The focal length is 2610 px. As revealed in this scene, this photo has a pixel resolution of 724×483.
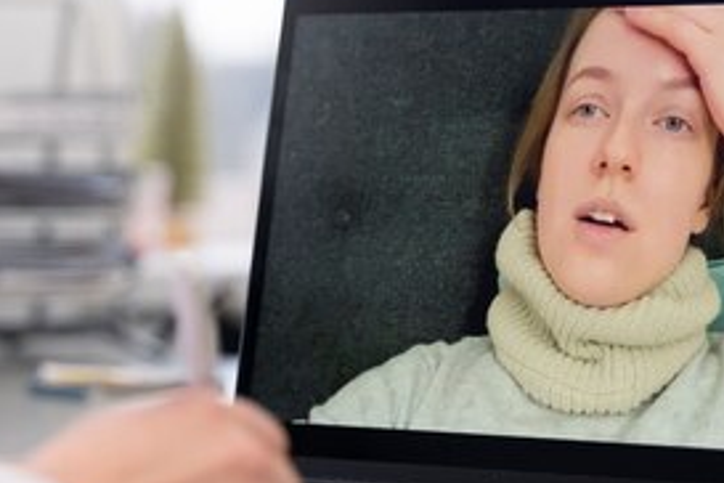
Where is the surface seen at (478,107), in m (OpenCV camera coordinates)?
(0.05, -0.06, 1.11)

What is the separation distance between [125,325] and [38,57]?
32 centimetres

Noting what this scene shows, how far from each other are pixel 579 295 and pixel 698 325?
0.05m

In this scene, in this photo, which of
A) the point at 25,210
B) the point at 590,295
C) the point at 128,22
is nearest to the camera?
the point at 590,295

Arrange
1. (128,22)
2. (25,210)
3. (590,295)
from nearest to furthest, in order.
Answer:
(590,295) → (25,210) → (128,22)

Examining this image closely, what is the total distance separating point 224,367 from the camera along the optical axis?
2.15m

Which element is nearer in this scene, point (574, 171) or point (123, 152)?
point (574, 171)

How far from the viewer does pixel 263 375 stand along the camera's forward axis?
1.16 metres

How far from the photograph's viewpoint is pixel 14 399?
6.42 ft

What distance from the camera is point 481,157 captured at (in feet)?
3.59

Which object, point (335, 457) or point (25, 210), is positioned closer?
point (335, 457)

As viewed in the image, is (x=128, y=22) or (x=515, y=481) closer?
(x=515, y=481)

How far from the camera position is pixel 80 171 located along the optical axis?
8.11 feet

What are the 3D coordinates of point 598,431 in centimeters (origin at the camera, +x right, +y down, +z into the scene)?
(9, 8, 104)

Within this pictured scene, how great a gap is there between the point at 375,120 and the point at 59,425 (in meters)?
0.59

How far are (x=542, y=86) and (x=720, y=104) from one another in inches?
3.3

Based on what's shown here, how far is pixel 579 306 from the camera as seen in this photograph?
1034mm

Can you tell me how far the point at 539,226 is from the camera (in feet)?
3.46

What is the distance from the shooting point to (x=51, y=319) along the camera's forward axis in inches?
101

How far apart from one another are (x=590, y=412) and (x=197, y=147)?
7.12ft

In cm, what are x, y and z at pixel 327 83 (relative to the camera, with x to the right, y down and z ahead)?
(-2, -7, 119)

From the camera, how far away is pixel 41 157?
2.67 metres

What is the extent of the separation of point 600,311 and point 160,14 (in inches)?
84.8
